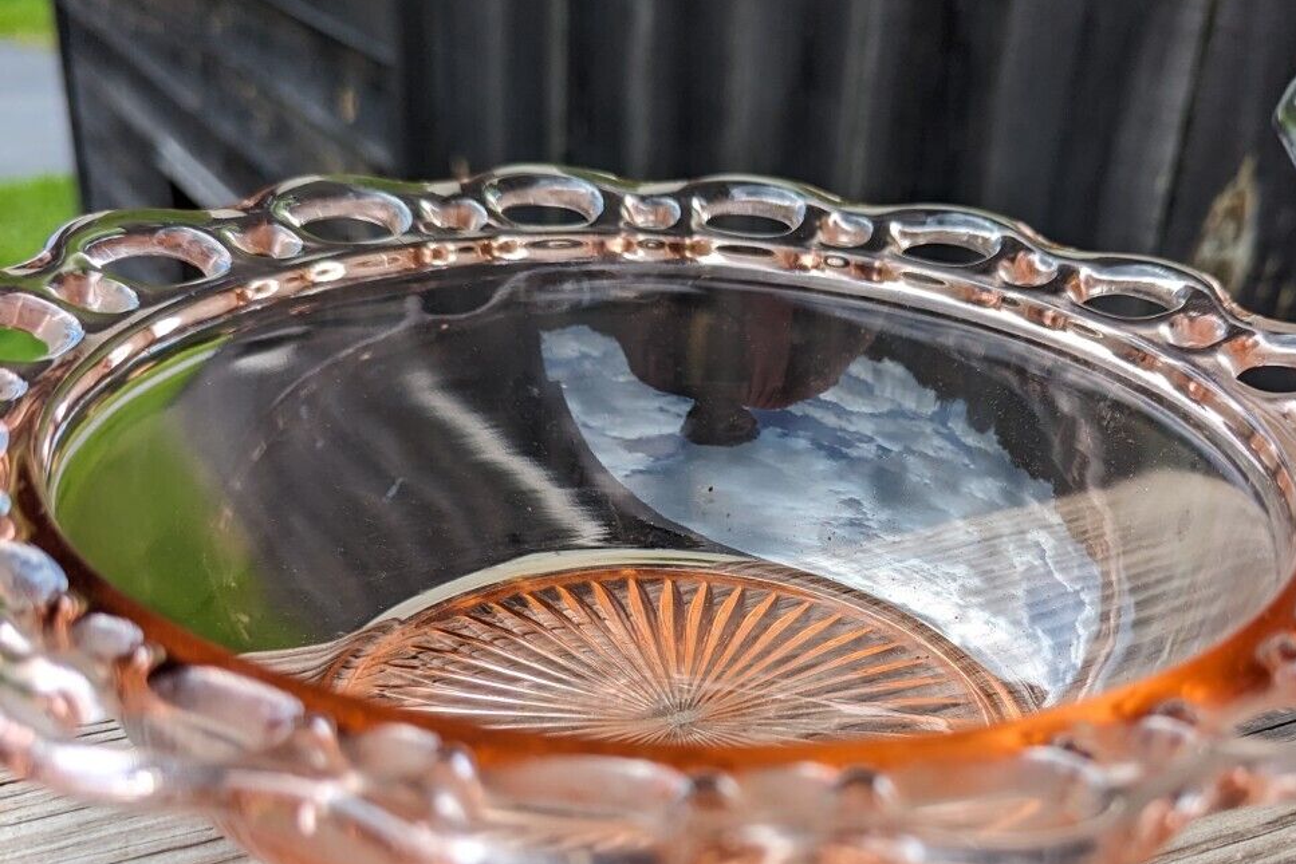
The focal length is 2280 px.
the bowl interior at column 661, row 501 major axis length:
19.0 cm
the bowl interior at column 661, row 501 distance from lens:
35.9 cm
